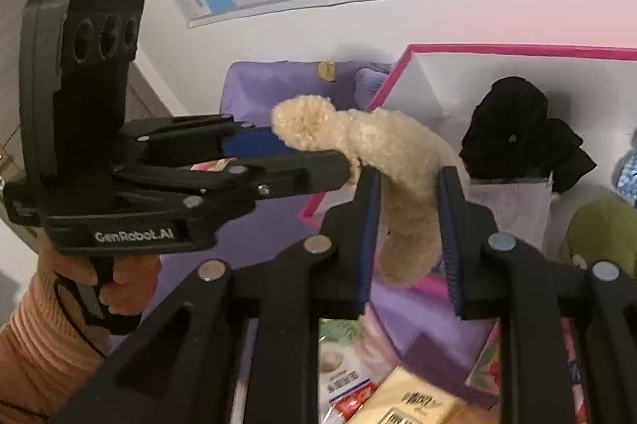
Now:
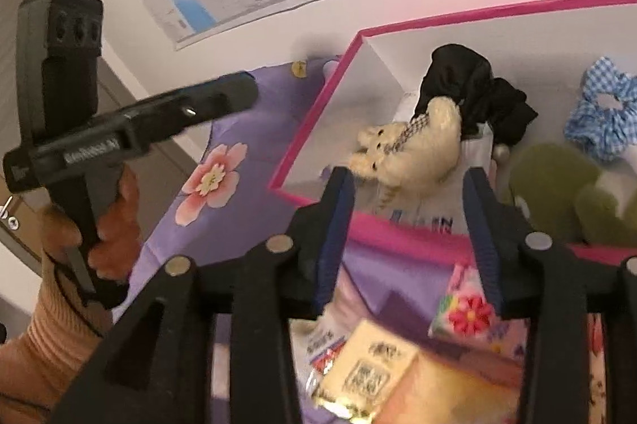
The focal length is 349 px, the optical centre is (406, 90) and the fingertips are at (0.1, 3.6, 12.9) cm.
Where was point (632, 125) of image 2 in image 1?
out of view
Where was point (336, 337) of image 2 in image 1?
[361, 378]
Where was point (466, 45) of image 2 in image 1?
[528, 79]
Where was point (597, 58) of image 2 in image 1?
out of view
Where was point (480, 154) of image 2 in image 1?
[538, 201]
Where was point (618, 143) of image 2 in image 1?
out of view
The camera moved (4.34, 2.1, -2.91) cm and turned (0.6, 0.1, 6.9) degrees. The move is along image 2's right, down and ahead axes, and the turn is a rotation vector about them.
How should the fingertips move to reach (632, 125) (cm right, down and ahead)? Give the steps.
Same point in image 1: out of view, so can't triangulate
Depth ≈ 21.0 cm
Right of the camera ≈ 16.1 cm
Down from the camera ≈ 2.5 cm
Offset = (right, down, depth) - fingertips = (16.1, 2.5, 21.0) - (0.1, 3.6, 12.9) = (16.0, -1.1, 8.1) cm
If I closed now, would that point be between the fingertips? no
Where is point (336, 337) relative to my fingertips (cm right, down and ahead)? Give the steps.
Same point in image 1: (361, 378)
Lens distortion: too large to triangulate
Depth ≈ 20.1 cm
Right of the camera ≈ -5.1 cm
Down from the camera ≈ 17.9 cm
Offset = (right, down, depth) - fingertips = (-5.1, 17.9, 20.1) - (0.1, 3.6, 12.9) = (-5.2, 14.3, 7.2) cm
If I closed now, would that point be between the fingertips? no
